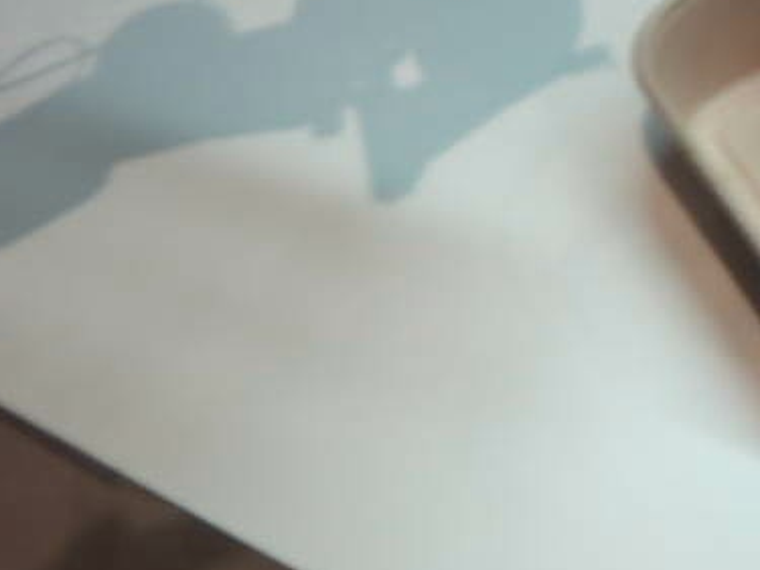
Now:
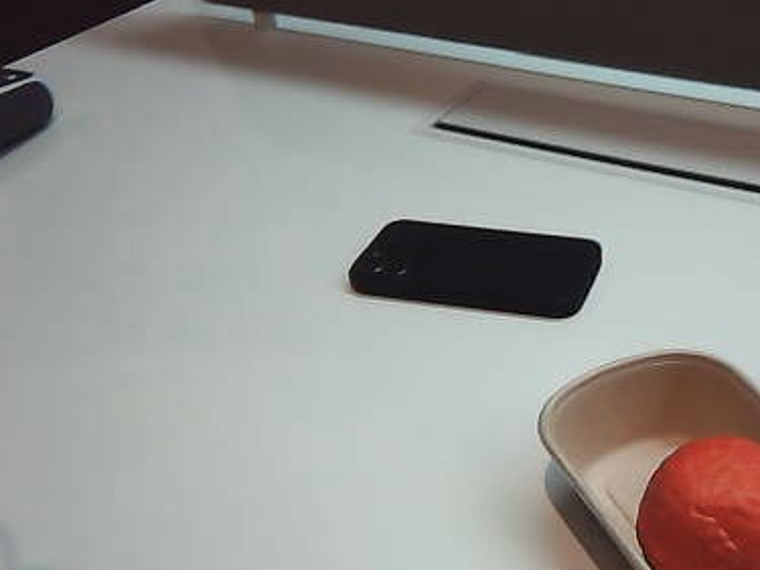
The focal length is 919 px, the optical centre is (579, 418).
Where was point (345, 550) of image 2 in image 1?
[408, 226]
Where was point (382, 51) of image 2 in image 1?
out of view
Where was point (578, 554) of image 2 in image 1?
[683, 225]
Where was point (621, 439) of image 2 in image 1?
[741, 69]
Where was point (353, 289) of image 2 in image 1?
out of view
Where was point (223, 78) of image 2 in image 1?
out of view
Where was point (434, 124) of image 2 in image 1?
out of view
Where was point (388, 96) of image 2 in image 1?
out of view
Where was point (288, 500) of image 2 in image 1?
[340, 165]
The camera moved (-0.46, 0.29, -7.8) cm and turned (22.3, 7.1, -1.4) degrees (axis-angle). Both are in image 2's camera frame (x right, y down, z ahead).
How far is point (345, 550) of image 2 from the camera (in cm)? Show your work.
Match in image 1: (408, 226)
Lens distortion: small
Without the rotation = (408, 226) rotated by (-22.3, -7.1, 1.4) degrees = (287, 583)
Parallax in x = 287 − 345 = -58 px
Pixels from centre = 287 − 579 = -292 px
Depth = (focal length × move right − pixels from centre × move ahead) ÷ parallax = (919 × (-0.46) − (-292) × (-7.8)) ÷ (-58) = (-422.74 − 2277.6) ÷ (-58) = -2700.34 ÷ (-58) = 46.6 cm
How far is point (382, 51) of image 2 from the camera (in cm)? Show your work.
Match in image 1: out of view, so can't triangulate
Depth ≈ 95.6 cm
